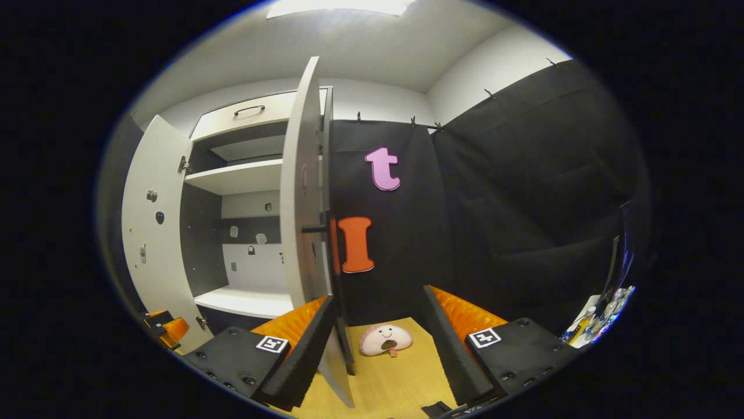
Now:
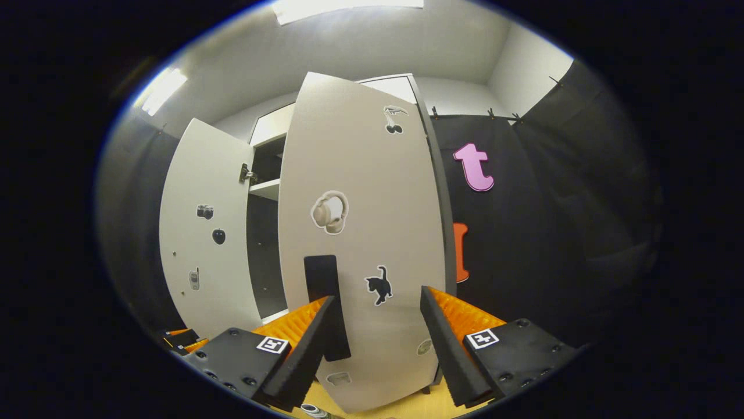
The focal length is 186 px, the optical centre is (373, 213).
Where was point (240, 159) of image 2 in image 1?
[181, 152]
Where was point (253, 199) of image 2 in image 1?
[186, 187]
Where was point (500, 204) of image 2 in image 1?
[403, 203]
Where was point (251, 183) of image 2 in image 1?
[186, 173]
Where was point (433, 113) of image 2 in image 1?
[357, 118]
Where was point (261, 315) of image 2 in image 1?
[193, 292]
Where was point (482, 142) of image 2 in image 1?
[396, 147]
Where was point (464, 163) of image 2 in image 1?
[373, 165]
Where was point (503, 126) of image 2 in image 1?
[421, 133]
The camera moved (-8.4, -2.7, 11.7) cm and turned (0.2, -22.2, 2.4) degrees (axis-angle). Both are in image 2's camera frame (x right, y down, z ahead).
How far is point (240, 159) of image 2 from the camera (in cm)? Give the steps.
In image 1: (181, 152)
Lens distortion: too large to triangulate
Depth by eye ≈ 40.4 cm
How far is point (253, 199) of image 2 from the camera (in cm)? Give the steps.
In image 1: (186, 187)
Lens distortion: too large to triangulate
Depth by eye ≈ 46.9 cm
